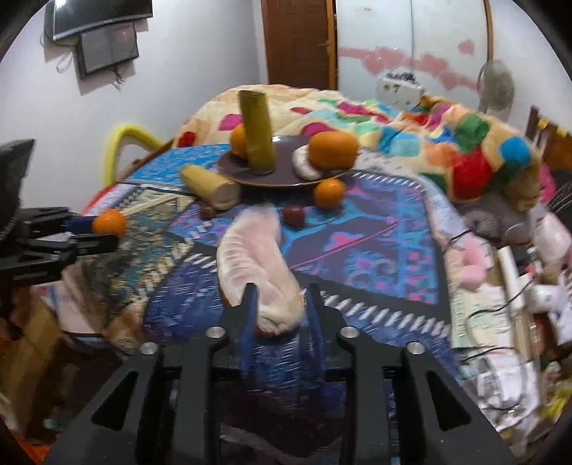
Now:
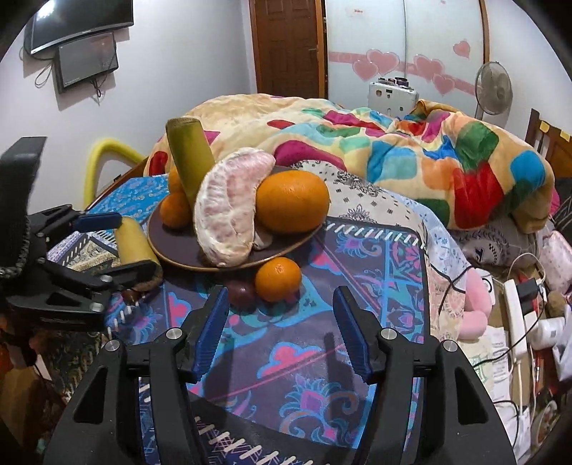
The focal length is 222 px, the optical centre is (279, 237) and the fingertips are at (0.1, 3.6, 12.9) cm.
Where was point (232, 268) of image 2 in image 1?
[299, 185]
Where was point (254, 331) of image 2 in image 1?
[317, 226]
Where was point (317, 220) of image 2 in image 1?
[352, 162]
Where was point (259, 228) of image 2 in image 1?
[311, 166]
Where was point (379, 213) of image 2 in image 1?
[391, 168]
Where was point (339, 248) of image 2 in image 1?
[365, 186]
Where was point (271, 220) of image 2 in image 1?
[322, 159]
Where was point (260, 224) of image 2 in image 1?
[312, 163]
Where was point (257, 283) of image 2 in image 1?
[316, 194]
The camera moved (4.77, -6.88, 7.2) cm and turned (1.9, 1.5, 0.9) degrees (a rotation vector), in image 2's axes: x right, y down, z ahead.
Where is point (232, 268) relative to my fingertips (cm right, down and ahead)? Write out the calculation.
Same point in image 1: (299, 185)
Lens distortion: small
With the camera's turn undone = (299, 185) rotated by (-1.9, -1.5, -0.9) degrees = (292, 193)
Parallax in y = 193 - 268 = -75 px
Pixels from centre = 193 - 237 = -44 px
Depth = (focal length · move down - pixels from centre · move ahead) / parallax = (222 · (-6.88) - (-44) · 7.2) / (-75) = (-1527.36 - (-316.8)) / (-75) = -1210.56 / (-75) = 16.1 cm
Right of the camera = (x - centre x) · depth / focal length = (232 - 279) · 16.1 / 222 = -3.4 cm
Down from the camera = (y - centre y) · depth / focal length = (268 - 237) · 16.1 / 222 = 2.2 cm
From the fingertips = (right, down, depth) - fingertips = (-3.4, 2.2, 16.1) - (0.1, 3.6, 12.9) = (-3.5, -1.4, 3.2) cm
Would closing now pinch that exact spot? no
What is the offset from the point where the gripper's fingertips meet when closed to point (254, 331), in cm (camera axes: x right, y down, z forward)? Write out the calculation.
Same point in image 1: (317, 226)
Lens distortion: too large to triangulate
Depth by eye ≈ 14.2 cm
Right of the camera ≈ -1.7 cm
Down from the camera ≈ 6.5 cm
From the fingertips = (right, down, depth) - fingertips = (-1.7, 6.5, 14.2) - (0.1, 3.6, 12.9) = (-1.8, 2.9, 1.3) cm
Would closing now pinch that exact spot? no
